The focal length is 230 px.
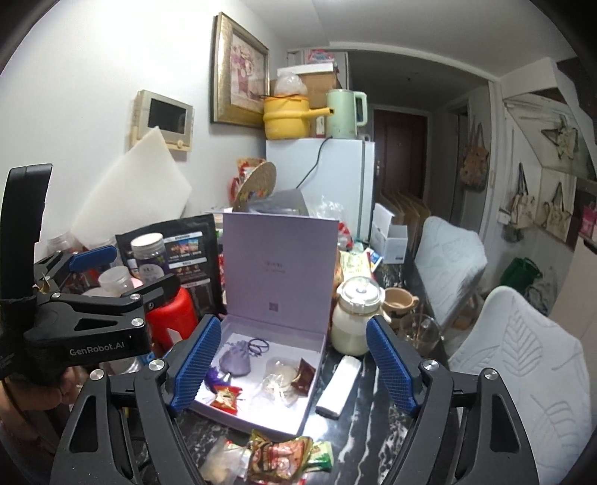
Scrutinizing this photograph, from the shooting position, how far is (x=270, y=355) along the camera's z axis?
1.468 ft

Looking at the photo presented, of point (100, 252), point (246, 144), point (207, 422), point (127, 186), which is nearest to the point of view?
point (100, 252)

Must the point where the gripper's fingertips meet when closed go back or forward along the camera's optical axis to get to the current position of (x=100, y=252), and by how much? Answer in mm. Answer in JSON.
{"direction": "forward", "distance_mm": 39}

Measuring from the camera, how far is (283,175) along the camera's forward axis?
105.2 centimetres

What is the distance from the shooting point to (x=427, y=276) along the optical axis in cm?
72.1

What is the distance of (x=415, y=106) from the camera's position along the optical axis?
262.1 centimetres

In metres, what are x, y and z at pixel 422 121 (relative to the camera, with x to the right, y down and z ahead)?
(2.096, -2.158, 2.841)

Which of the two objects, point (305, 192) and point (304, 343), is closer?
point (304, 343)

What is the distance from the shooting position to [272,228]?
404 mm

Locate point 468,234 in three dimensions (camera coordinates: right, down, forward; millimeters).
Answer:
(564, -64, 586)

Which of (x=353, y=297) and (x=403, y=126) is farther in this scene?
(x=403, y=126)

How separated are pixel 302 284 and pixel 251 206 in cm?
35.2

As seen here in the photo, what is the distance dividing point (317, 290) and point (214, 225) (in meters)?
0.246

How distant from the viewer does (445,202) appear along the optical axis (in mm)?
2686

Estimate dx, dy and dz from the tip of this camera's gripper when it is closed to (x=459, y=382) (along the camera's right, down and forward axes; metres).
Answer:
(0.064, 0.014, -0.068)

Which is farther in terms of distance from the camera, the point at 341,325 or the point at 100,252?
the point at 341,325

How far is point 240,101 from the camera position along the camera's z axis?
785 millimetres

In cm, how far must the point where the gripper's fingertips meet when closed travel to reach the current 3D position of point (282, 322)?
34.2

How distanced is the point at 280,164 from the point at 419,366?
1.074 metres

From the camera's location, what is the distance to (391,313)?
0.483 m

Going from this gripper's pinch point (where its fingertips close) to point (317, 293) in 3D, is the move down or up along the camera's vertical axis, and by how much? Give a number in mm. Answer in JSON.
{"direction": "down", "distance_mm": 34}

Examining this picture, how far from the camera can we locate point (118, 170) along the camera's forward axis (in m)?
0.384

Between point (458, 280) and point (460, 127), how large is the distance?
2.879m

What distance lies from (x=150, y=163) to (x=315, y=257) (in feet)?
1.546

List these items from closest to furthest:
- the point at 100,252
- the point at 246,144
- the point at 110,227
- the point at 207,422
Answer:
the point at 100,252
the point at 207,422
the point at 110,227
the point at 246,144

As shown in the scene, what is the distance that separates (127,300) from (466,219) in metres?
2.581

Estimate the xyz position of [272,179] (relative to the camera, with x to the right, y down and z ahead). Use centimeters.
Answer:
(-7.8, -27.2, 80.2)
